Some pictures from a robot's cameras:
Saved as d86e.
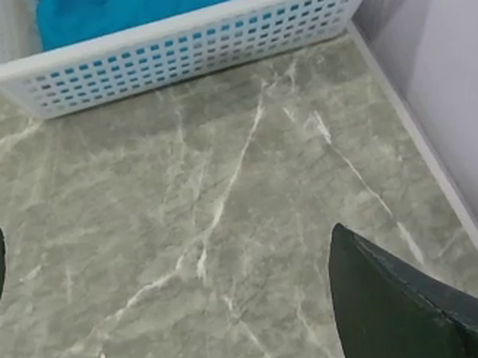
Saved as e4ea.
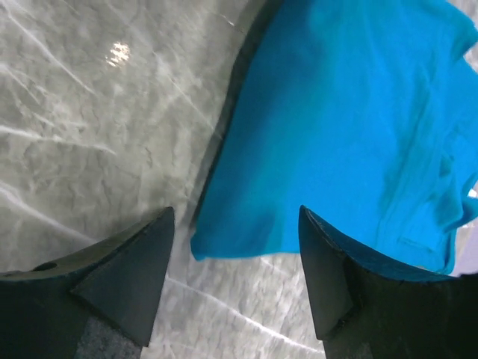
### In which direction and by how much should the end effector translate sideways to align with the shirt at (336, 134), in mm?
Right by 65 millimeters

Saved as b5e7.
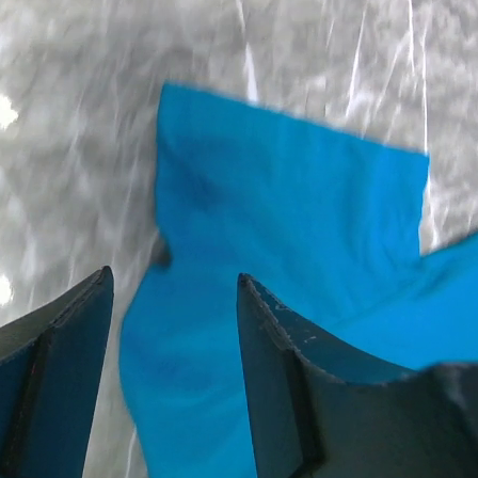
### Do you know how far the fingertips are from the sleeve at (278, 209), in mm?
About 99 millimeters

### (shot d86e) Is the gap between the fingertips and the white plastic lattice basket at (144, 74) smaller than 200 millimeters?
No

